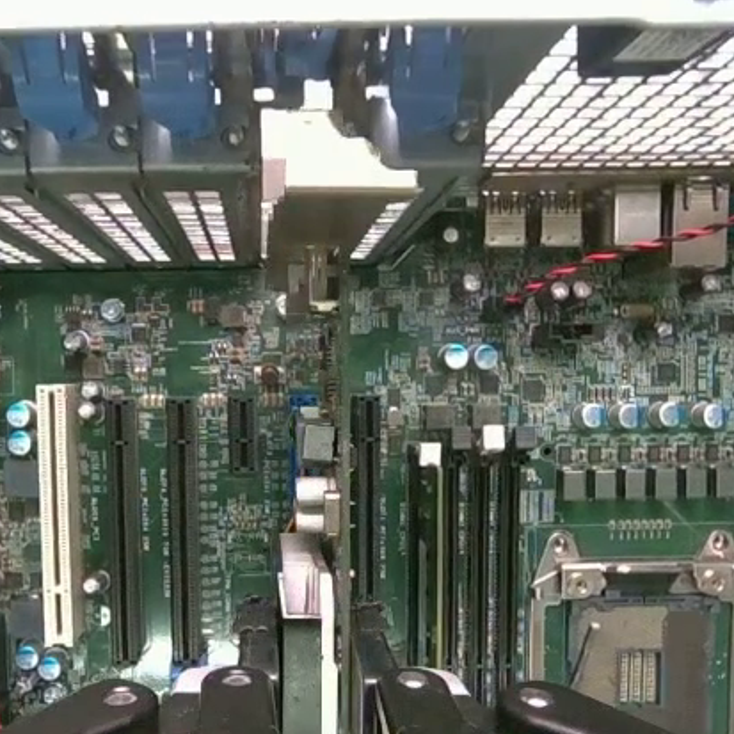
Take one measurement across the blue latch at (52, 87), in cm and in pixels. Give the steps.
Physical size ≈ 1.2 cm
Edge pixels: (16, 95), (89, 80)
Apparent size = √((89 − 16)² + (95 − 80)²) = 75 px
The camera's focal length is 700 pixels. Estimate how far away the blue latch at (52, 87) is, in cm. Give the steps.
Depth = focal length × physical size ÷ apparent size = 700 × 1.2 ÷ 75 = 11.2 cm
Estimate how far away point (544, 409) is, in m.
0.24
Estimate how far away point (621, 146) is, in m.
0.18
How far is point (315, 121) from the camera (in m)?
0.12
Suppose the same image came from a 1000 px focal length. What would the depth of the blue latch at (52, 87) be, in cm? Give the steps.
Depth = focal length × physical size ÷ apparent size = 1000 × 1.2 ÷ 75 = 16.0 cm
